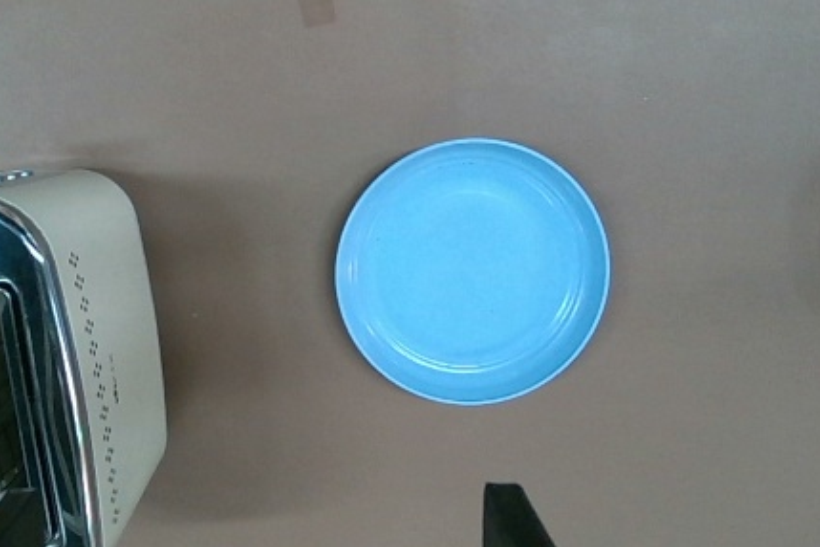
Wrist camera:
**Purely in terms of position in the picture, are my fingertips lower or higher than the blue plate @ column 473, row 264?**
lower

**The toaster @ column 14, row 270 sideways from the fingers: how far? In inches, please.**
left: 5.8in

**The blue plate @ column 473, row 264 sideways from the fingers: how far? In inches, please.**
right: 5.0in

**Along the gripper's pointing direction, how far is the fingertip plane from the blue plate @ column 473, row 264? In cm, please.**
38.9cm

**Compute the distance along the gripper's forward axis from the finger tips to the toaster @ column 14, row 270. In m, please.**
0.222m

